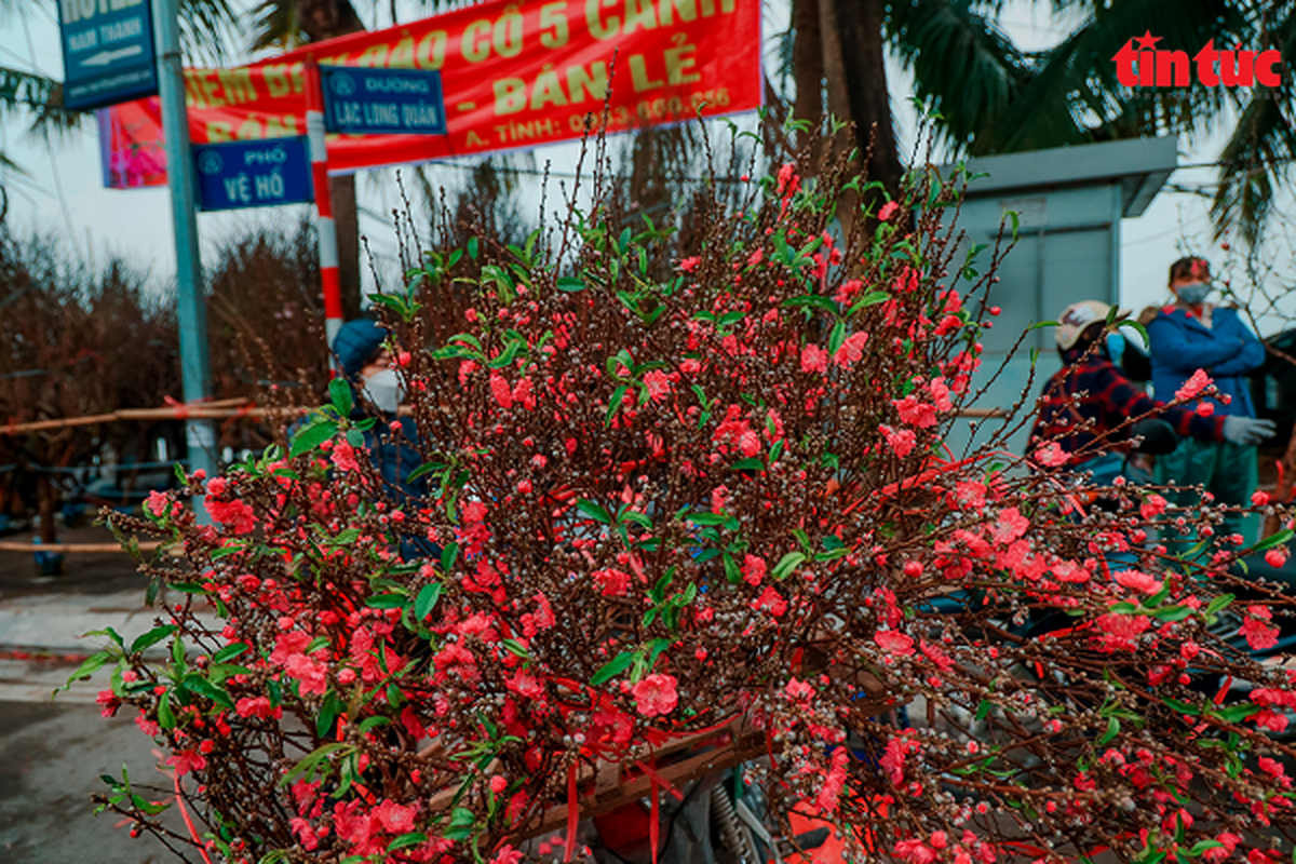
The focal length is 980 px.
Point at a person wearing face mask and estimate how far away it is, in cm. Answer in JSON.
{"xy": [1227, 368], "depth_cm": 486.3}
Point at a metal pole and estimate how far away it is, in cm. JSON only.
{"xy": [322, 202], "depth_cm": 492.0}
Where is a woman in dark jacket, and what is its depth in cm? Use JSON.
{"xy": [385, 407], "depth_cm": 356.0}
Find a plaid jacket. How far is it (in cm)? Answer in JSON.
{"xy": [1103, 408], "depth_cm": 390.1}
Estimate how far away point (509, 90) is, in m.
6.839
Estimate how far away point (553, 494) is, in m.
2.195
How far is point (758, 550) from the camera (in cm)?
204.9
